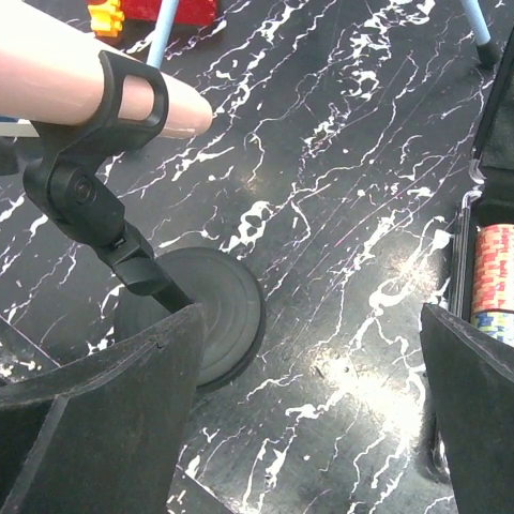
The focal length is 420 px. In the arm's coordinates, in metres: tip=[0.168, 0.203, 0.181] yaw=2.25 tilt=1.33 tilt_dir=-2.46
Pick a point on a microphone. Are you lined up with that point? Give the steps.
Microphone: pixel (39, 72)
Spot straight below the gripper: (322, 396)
Offset right in the picture ≈ -0.085 m
Offset up in the picture ≈ 0.063 m
Picture right, in the arm's axes = (cos(yaw), sin(yaw)) = (cos(2.25), sin(2.25)) = (-0.628, 0.778)
Picture up, in the arm's axes = (-sin(yaw), cos(yaw)) = (-0.778, -0.628)
Move = offset right · picture right + offset up · picture up = -0.085 · (-0.628, 0.778) + 0.063 · (-0.778, -0.628) = (0.004, -0.106) m
Goal = tip + move = (0.168, 0.203) + (0.004, -0.106) = (0.172, 0.097) m
Distance to move = √(0.004² + (-0.106)²) = 0.106 m
Lined up (within 0.02 m)? 0.106 ≥ 0.02, so no
